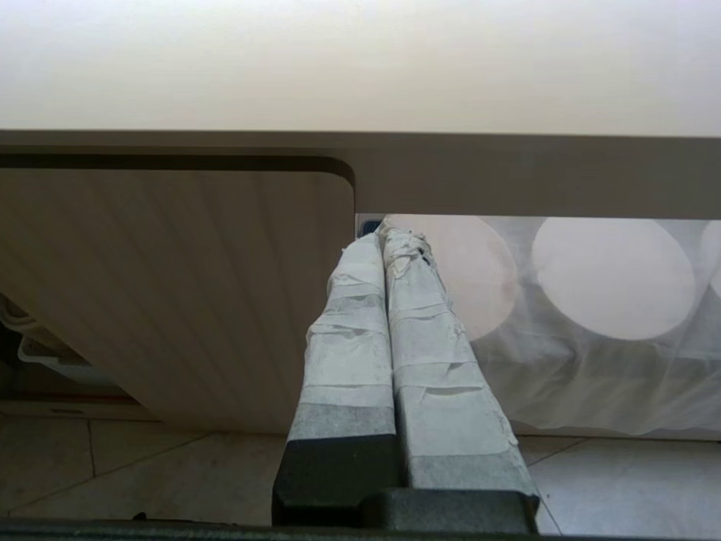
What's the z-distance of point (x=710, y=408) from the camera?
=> It's roughly 32.6 in from the lens.
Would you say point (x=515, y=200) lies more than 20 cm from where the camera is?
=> yes
